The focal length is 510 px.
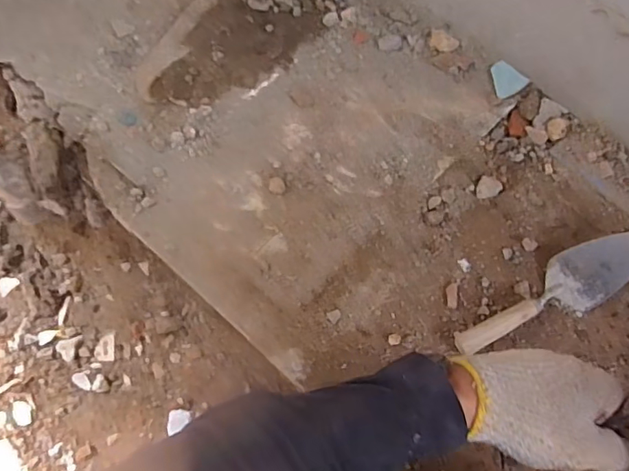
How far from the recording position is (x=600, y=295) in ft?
2.159

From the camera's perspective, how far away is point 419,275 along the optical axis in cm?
73.4

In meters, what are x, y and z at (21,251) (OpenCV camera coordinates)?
(-0.534, 0.039, 1.075)

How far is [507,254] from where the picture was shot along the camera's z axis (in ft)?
2.364

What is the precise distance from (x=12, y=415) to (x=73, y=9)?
0.731 meters

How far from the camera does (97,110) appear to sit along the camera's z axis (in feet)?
3.157

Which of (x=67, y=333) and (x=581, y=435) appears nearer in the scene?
(x=581, y=435)

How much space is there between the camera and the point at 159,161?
2.916ft

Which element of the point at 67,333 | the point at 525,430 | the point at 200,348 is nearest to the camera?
the point at 525,430

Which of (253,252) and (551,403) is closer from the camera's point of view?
(551,403)

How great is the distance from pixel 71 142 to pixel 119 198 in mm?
200

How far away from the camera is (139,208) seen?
0.859 m

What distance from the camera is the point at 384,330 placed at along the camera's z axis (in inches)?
27.92

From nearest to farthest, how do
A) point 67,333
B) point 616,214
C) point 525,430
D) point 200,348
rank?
point 525,430 < point 616,214 < point 200,348 < point 67,333

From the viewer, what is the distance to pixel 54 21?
104.8 cm

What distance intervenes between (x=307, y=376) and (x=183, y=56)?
0.580 metres

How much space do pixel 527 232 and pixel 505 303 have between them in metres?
0.120

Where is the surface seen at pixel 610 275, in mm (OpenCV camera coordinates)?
(424, 57, 656)

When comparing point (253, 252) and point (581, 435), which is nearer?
point (581, 435)

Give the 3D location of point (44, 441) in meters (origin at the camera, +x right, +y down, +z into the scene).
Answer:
(-0.454, 0.365, 0.947)

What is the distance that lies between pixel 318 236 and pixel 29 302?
602mm

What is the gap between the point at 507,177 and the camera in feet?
2.547

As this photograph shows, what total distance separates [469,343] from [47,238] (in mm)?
836
